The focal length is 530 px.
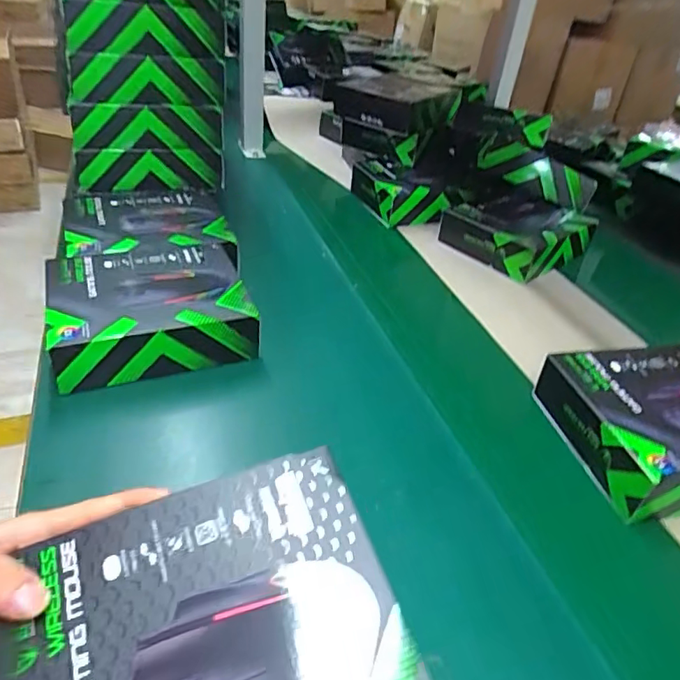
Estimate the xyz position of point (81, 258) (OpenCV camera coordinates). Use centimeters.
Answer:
(-26.8, -8.4, 55.1)

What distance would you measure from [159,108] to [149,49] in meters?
0.066

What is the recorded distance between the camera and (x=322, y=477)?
29.4 centimetres

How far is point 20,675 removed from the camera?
0.762 ft

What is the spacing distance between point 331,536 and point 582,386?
310mm

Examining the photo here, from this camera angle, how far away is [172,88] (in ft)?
2.194

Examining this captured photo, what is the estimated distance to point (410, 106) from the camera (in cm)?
88.1

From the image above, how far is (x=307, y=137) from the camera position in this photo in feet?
3.948

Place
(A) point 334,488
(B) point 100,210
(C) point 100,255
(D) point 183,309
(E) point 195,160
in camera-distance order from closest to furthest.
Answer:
(A) point 334,488 < (D) point 183,309 < (C) point 100,255 < (B) point 100,210 < (E) point 195,160

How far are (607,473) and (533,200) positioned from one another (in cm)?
48.8

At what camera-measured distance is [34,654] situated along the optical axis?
23.7 centimetres

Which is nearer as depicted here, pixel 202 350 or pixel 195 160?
pixel 202 350

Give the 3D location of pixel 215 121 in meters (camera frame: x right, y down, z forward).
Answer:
(-0.168, -0.294, 0.716)

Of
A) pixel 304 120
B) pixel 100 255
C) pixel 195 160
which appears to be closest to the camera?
pixel 100 255

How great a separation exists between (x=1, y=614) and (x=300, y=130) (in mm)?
1127

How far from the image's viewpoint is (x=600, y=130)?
1196 mm

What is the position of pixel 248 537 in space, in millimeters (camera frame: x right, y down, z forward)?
(-47, 103, 276)

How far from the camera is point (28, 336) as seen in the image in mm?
1591

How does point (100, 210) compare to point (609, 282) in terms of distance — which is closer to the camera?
point (100, 210)

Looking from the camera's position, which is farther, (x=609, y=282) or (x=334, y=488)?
(x=609, y=282)

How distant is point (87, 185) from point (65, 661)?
2.001 ft

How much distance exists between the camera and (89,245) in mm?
575

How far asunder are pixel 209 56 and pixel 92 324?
41.1 centimetres
